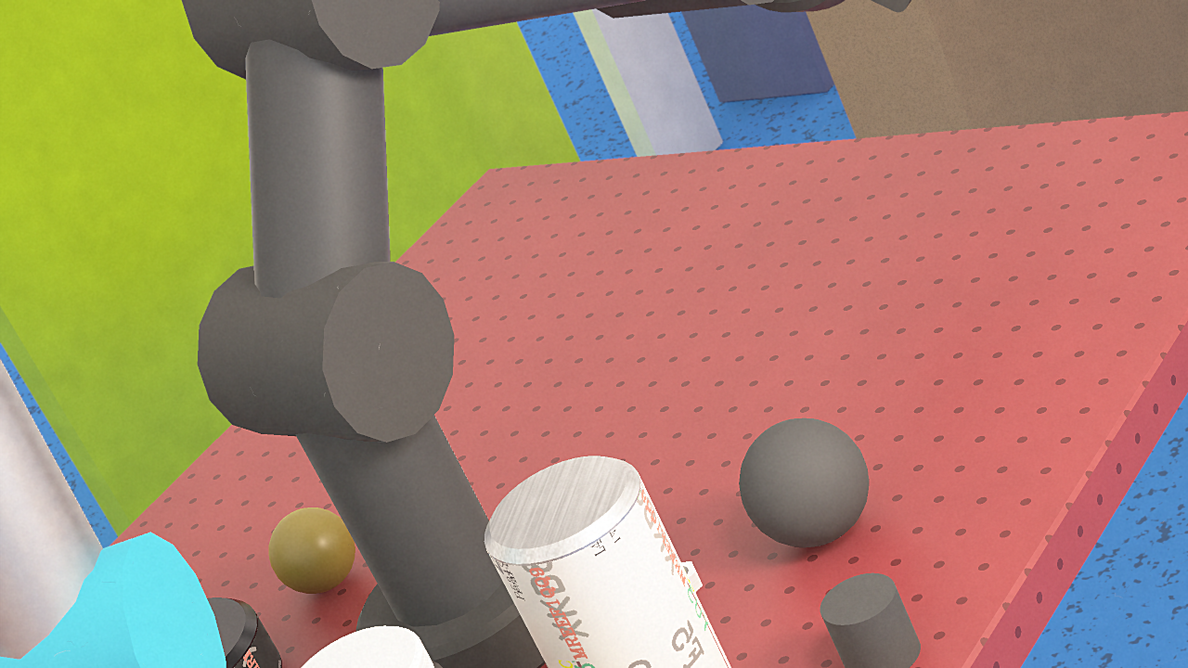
So how far is the point at 345,143 from the cap at pixel 870,623, in feet? Round it. Reply in plain English. -> The real-world distance between the point at 345,143 and the cap at pixel 870,623 is approximately 1 foot.
How far is the cap at pixel 870,623 from me, looking through this camera, in feet? Round it. Reply in plain English. -> From the lens, the cap at pixel 870,623 is about 3 feet away.
Depth reading at the ball at pixel 311,550, in feet? Round it. Reply in plain English. -> The ball at pixel 311,550 appears at a camera distance of 4 feet.
How much more distant from the viewpoint is the point at 898,40 than the point at 345,143, in feet? Round it. Reply in plain English. -> In this image, the point at 898,40 is behind the point at 345,143 by roughly 4 feet.
How far does the camera sit from the point at 355,560, in feet? Round it. Reply in plain English. -> By my estimate, the point at 355,560 is 4 feet from the camera.
what depth is the point at 1169,142 at
[feet] Round it. Reply in plain English. -> The point at 1169,142 sits 4 feet from the camera.
Distance of the point at 597,166 from the lens, in feet? Round it. Reply in plain English. -> The depth of the point at 597,166 is 5 feet.
